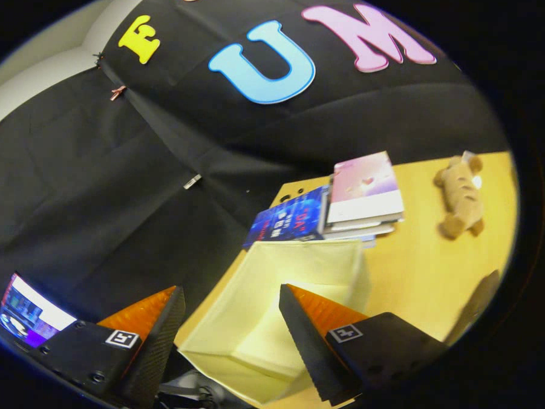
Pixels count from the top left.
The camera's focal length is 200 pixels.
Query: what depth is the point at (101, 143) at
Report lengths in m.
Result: 0.637
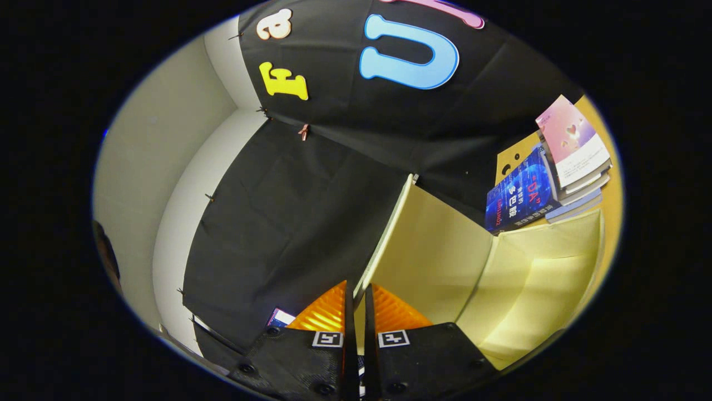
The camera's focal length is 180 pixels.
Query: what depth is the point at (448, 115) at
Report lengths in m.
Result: 0.545
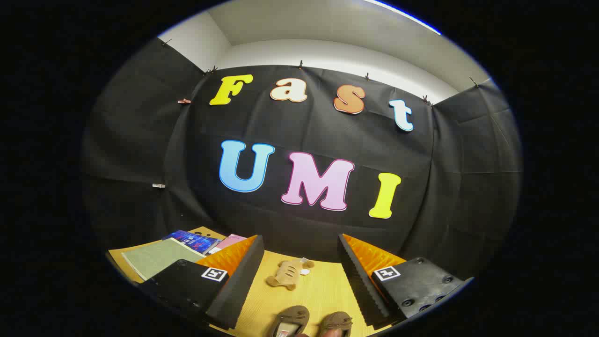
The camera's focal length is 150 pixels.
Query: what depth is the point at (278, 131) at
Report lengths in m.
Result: 0.845
